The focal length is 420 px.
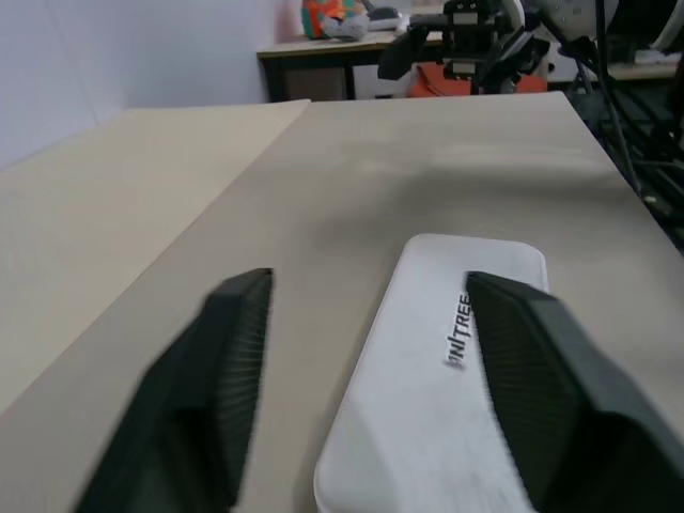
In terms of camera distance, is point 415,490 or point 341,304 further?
point 341,304

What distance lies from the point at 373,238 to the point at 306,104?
0.530 m

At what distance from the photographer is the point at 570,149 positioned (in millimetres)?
473

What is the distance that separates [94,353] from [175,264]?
102 millimetres

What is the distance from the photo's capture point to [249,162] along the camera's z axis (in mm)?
532

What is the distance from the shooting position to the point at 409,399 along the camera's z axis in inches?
7.64

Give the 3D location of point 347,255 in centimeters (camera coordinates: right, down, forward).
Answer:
(0.5, -0.2, 32.6)

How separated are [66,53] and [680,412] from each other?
33.99 inches

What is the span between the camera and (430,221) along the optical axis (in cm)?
35.6

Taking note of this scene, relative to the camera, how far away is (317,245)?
34.6 cm

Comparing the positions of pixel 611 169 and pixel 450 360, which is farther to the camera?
pixel 611 169

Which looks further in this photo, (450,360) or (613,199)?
(613,199)

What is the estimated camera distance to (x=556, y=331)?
0.068 meters

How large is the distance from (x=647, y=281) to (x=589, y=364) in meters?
0.260

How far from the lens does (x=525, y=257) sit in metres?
0.284

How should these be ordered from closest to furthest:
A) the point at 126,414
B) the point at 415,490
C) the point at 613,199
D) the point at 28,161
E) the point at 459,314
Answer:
the point at 126,414 < the point at 415,490 < the point at 459,314 < the point at 613,199 < the point at 28,161

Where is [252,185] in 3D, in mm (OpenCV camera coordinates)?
(-99, -82, 471)

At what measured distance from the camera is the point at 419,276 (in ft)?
0.891

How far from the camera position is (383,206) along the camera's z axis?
391 millimetres

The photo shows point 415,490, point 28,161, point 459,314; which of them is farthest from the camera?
point 28,161

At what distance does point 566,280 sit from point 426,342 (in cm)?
11.7

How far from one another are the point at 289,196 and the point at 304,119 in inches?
12.16

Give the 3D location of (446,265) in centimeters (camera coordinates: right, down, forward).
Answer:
(7.0, 0.5, 28.1)
